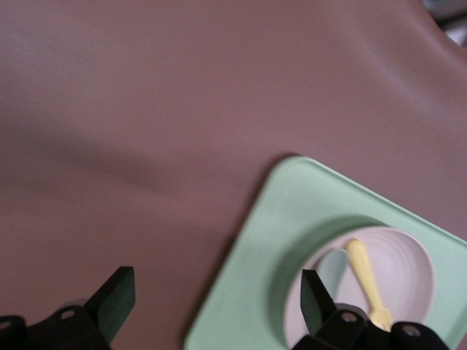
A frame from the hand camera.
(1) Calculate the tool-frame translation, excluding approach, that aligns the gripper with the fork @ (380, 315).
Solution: 18.8 centimetres to the right, then 12.2 centimetres down
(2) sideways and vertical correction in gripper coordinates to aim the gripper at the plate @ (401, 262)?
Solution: 21.2 centimetres to the right, then 5.5 centimetres down
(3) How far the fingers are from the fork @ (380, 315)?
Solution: 28.2 centimetres
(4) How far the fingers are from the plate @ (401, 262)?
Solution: 27.9 centimetres
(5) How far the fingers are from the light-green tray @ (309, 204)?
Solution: 17.2 centimetres
